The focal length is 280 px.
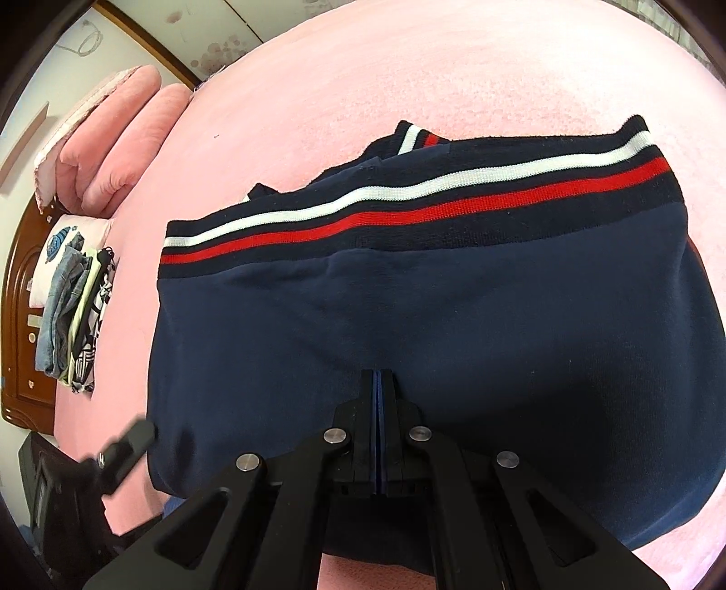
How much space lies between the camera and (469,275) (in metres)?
0.115

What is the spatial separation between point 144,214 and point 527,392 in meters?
0.542

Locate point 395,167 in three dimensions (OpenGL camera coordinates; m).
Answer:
(0.015, 0.077, -0.136)

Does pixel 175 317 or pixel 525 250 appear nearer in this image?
pixel 525 250

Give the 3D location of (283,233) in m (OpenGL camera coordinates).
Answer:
(-0.048, 0.044, -0.150)

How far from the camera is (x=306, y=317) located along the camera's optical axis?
137 millimetres

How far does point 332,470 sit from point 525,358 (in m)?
0.081

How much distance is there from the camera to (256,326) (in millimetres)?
144

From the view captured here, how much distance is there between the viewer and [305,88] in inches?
8.66

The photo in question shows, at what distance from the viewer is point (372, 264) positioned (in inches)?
5.06

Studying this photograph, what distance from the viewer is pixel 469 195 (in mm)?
118

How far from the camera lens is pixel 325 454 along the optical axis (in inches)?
2.87

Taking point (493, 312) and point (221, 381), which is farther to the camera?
point (221, 381)

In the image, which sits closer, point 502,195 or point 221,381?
point 502,195

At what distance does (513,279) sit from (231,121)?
39.0cm

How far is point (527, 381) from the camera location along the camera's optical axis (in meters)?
0.092

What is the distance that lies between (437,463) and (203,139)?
48.6cm

